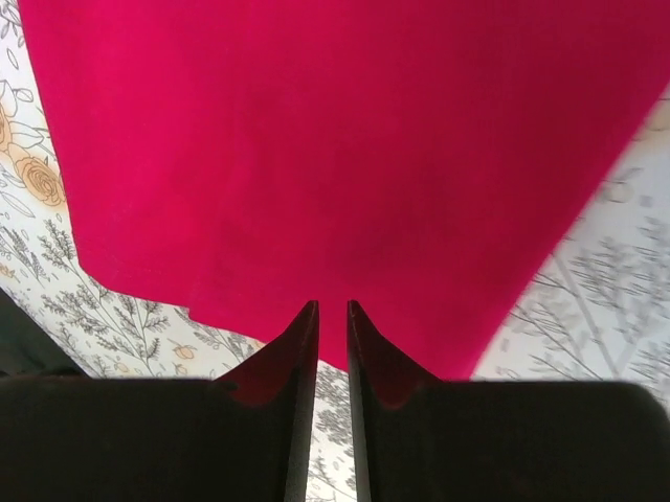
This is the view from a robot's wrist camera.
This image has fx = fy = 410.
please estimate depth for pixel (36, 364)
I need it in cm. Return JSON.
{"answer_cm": 32.2}
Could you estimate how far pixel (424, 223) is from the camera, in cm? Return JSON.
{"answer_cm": 15.3}
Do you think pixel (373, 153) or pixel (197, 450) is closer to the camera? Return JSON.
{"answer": "pixel (197, 450)"}
